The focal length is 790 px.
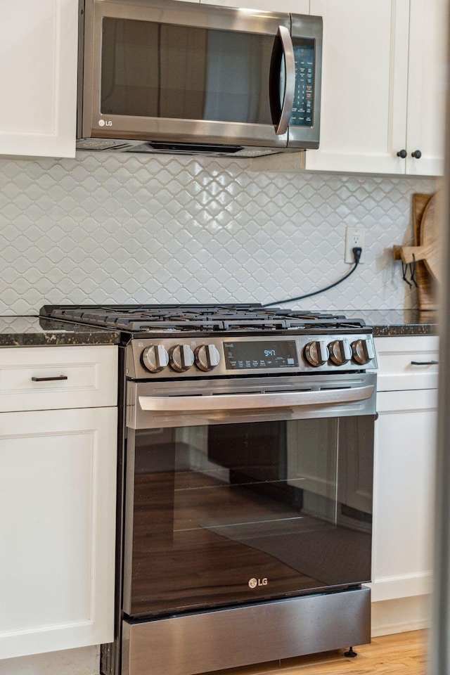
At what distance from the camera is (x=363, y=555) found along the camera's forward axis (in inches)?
91.7

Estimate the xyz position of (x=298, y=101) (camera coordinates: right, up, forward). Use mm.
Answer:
(234, 750, 2510)

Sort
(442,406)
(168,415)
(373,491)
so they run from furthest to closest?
(373,491) → (168,415) → (442,406)

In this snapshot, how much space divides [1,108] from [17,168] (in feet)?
1.01

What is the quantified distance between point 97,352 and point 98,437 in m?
0.22

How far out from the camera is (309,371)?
2203mm

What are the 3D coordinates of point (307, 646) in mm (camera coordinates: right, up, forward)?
(237, -886, 2264)

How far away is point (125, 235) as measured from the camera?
2.66 meters

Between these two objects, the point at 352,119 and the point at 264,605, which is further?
the point at 352,119

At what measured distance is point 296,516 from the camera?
2.22 metres

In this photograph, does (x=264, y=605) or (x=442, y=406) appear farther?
(x=264, y=605)

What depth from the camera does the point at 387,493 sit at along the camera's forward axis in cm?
245

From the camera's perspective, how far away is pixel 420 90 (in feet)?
9.16

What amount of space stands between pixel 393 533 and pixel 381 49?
1.62 meters

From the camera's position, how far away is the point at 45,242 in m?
2.55

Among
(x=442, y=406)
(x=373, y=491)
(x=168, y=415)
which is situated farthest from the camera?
(x=373, y=491)

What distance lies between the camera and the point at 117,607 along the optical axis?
2.08 m

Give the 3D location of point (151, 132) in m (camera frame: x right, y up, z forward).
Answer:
(-0.21, 0.60, 2.30)

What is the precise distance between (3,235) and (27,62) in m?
0.54

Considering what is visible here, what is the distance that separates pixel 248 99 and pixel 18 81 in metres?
0.68

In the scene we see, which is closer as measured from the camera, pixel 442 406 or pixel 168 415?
pixel 442 406

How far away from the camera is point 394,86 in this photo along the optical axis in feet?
8.98

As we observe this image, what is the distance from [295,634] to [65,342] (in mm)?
1061
